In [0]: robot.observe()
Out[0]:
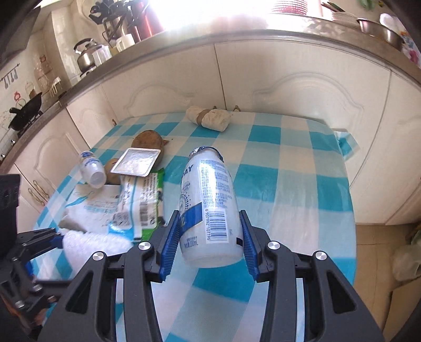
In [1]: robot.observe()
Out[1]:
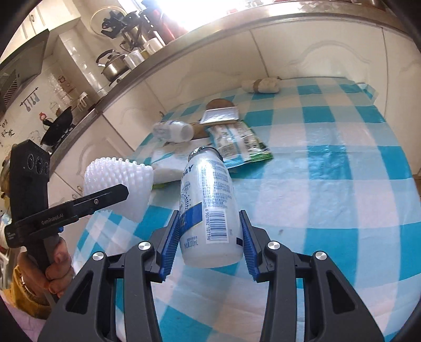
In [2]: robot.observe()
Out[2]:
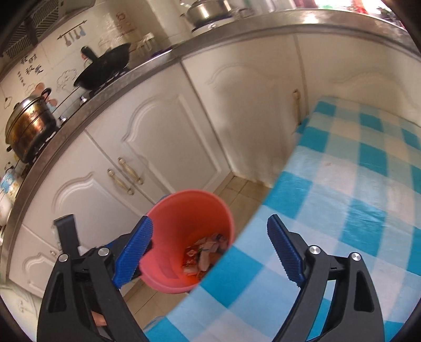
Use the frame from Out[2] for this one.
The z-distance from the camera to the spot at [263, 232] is 16 centimetres.
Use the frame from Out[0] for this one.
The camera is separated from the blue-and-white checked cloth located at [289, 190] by 18 centimetres.
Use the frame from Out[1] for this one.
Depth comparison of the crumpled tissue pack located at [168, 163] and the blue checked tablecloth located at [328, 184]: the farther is the crumpled tissue pack.
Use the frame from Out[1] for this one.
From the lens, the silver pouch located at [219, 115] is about 27 centimetres away.
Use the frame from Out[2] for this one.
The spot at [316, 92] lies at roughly 30 centimetres from the camera.
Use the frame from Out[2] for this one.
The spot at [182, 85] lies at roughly 55 centimetres from the camera.
